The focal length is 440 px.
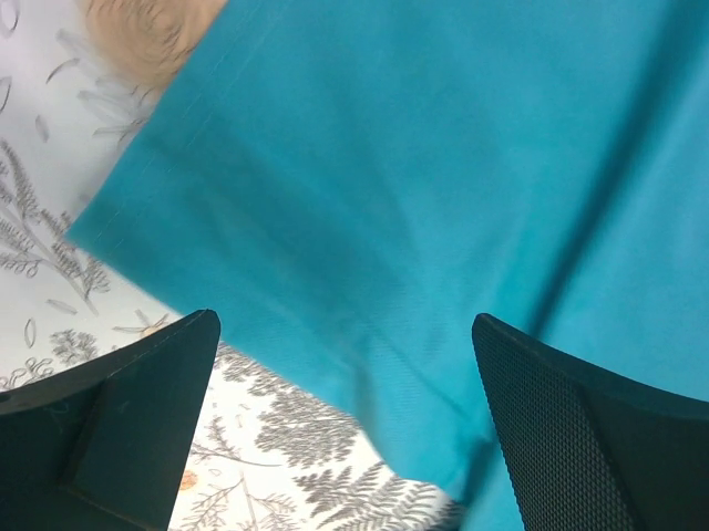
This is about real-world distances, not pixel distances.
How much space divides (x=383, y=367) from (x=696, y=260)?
0.547 ft

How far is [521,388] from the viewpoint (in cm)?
10.7

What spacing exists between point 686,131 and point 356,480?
0.793 ft

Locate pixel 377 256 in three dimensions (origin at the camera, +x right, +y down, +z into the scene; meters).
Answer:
(0.013, -0.006, 0.187)

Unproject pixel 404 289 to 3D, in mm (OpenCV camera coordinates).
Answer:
(26, 9, 195)

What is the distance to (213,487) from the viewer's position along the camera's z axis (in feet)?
0.774

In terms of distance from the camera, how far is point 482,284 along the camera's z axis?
0.204 m

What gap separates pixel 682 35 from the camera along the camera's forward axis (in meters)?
0.167

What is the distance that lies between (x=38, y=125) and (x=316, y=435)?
184 mm

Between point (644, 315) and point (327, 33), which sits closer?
point (327, 33)

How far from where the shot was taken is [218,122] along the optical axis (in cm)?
15.2

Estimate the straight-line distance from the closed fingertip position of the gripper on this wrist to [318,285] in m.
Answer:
0.042

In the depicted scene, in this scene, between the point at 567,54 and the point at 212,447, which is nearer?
the point at 567,54

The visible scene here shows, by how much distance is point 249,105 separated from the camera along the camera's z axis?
5.97 inches

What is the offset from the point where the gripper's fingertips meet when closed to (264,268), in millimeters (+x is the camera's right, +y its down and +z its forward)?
(-33, -19, 32)

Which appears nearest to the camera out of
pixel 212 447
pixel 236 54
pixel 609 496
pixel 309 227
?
pixel 609 496

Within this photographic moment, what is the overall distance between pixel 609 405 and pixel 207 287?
14.9 cm

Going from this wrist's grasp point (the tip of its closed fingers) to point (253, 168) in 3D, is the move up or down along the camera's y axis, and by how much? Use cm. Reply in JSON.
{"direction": "up", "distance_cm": 5.6}

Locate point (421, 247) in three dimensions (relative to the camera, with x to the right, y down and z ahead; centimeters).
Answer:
(3.3, -1.0, 18.8)

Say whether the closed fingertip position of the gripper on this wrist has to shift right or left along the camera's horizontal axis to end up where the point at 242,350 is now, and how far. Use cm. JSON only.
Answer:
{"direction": "left", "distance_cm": 4.6}

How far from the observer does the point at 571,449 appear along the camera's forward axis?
0.083 metres

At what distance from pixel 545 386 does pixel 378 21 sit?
0.126 m

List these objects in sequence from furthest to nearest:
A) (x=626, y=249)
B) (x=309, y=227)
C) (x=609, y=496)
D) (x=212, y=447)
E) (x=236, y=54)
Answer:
(x=212, y=447) → (x=626, y=249) → (x=309, y=227) → (x=236, y=54) → (x=609, y=496)

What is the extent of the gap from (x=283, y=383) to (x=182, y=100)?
13.2cm

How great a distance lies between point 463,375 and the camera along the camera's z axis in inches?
8.97

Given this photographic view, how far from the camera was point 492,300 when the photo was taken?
21.0cm

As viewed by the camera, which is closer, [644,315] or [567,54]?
[567,54]
